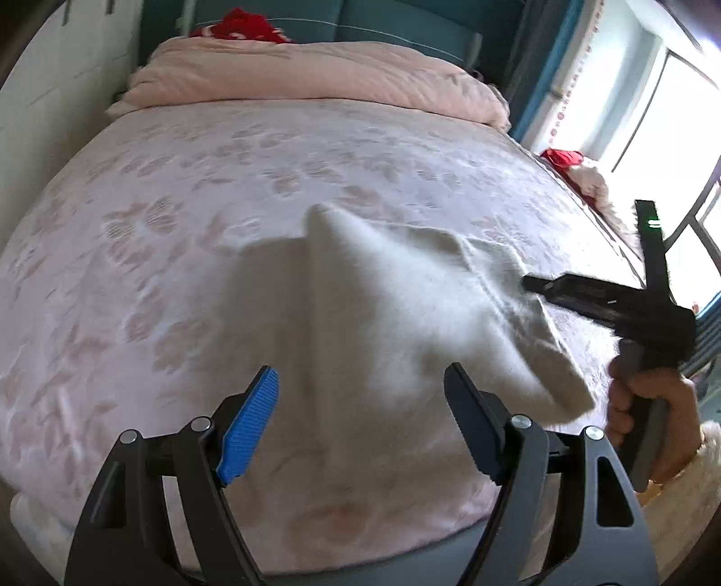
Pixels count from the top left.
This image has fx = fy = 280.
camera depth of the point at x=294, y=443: 18.8 centimeters
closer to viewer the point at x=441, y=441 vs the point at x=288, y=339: The point at x=441, y=441
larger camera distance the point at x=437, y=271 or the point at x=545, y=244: The point at x=545, y=244
